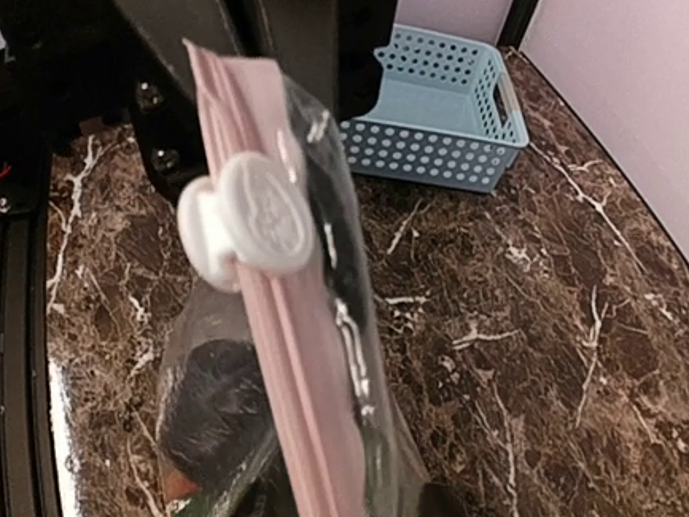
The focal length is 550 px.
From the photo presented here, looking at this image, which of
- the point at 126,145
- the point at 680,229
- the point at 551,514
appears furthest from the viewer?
the point at 680,229

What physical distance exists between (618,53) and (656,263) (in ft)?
1.021

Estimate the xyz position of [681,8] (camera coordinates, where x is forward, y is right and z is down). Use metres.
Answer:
(0.552, 0.433, -0.313)

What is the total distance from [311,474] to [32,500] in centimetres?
37.5

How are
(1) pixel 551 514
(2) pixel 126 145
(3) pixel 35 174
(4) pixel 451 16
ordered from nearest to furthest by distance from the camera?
(1) pixel 551 514, (3) pixel 35 174, (2) pixel 126 145, (4) pixel 451 16

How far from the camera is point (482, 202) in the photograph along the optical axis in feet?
1.933

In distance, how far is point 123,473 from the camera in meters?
0.356

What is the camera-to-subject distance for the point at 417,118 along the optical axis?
0.654 m

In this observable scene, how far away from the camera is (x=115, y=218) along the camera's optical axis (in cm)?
49.0

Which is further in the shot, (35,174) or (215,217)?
(35,174)

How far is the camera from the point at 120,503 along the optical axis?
1.121 ft

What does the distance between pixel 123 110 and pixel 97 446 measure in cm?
31.7

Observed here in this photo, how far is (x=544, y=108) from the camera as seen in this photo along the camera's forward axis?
73.6 centimetres

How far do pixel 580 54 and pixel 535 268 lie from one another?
41.3 centimetres

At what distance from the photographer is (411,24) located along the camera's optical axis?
0.824 meters

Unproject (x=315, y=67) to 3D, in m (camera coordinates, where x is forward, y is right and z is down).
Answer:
(0.093, -0.005, -0.034)

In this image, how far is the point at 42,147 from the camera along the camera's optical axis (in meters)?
0.511

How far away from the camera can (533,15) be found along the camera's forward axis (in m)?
0.826

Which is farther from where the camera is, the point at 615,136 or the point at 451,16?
the point at 451,16

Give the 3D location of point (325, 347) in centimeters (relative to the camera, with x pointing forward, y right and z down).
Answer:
(7.1, -0.2, 1.2)

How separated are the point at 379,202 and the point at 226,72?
0.490 metres

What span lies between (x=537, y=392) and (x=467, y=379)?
0.068 metres

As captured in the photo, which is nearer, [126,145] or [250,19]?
[250,19]
